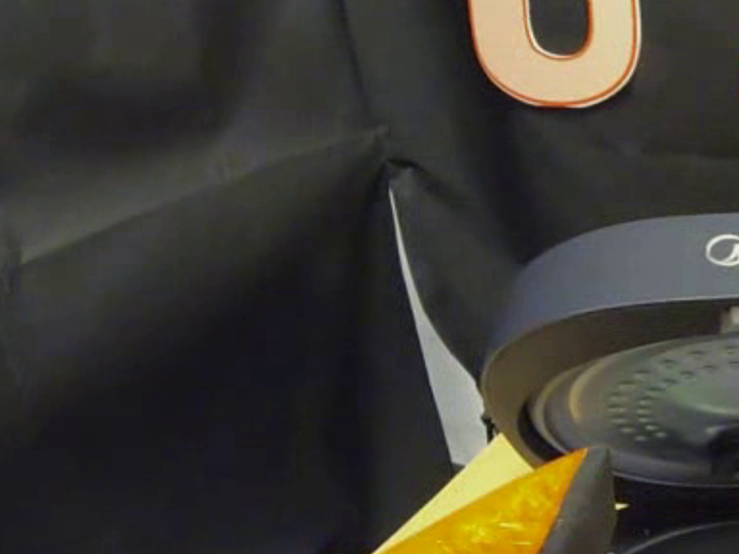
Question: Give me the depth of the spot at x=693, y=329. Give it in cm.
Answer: 16.0 centimetres

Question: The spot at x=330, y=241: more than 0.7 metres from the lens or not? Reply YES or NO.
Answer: YES

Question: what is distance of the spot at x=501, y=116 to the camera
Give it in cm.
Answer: 92.2 centimetres

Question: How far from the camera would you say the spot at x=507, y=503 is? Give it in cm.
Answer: 12.5 centimetres

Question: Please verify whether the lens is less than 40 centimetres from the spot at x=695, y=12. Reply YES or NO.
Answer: NO

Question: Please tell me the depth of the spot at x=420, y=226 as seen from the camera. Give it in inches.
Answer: 46.3 inches

